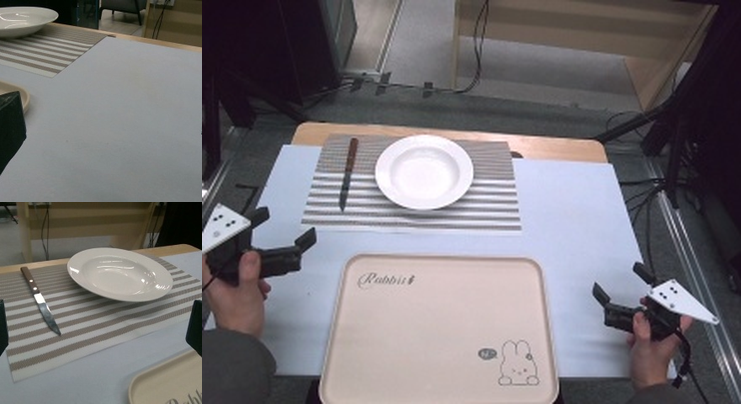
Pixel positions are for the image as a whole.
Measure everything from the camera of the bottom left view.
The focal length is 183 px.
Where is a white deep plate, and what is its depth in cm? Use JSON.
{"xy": [119, 274], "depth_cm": 41.9}
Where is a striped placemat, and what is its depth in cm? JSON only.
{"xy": [101, 324], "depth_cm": 29.8}
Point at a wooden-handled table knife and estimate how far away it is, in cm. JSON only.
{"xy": [40, 301], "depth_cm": 32.7}
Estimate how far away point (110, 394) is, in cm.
21.0
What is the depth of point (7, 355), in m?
0.239
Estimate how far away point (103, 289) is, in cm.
36.1
